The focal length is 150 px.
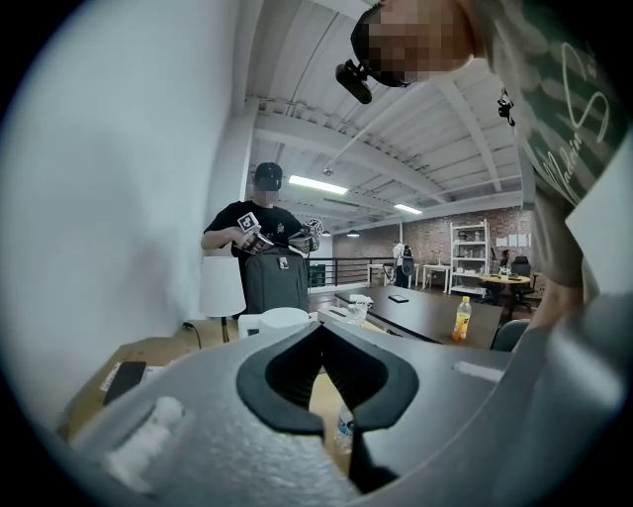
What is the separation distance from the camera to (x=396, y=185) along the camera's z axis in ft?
11.427

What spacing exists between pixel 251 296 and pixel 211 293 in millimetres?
239

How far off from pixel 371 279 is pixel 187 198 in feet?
15.807

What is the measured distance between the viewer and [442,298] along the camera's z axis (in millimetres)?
1077

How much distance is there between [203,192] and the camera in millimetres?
894

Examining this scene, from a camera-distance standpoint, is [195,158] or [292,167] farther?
[292,167]

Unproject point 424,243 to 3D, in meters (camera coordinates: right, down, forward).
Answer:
(3.577, -0.271, 4.350)

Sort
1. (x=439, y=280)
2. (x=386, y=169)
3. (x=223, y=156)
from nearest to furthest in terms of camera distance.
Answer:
(x=223, y=156)
(x=386, y=169)
(x=439, y=280)

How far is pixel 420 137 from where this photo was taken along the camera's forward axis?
1.709 m

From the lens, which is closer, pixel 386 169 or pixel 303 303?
pixel 303 303

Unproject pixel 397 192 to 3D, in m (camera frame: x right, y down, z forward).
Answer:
(2.331, -1.716, 3.904)

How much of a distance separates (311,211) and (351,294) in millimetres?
3726

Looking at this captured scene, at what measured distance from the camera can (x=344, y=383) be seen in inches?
2.81

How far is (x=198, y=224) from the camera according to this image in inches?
34.15

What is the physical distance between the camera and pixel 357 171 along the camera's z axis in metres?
3.045

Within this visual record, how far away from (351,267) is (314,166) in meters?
3.322

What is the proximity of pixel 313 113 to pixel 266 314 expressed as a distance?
2.325 metres

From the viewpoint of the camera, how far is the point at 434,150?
74.71 inches

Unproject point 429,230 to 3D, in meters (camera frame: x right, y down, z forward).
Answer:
(3.681, -0.689, 4.201)

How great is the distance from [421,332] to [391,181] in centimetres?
368.0

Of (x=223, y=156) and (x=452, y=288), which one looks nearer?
(x=223, y=156)

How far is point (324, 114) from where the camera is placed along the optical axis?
5.168 feet

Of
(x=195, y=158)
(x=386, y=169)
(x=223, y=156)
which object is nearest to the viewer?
(x=195, y=158)
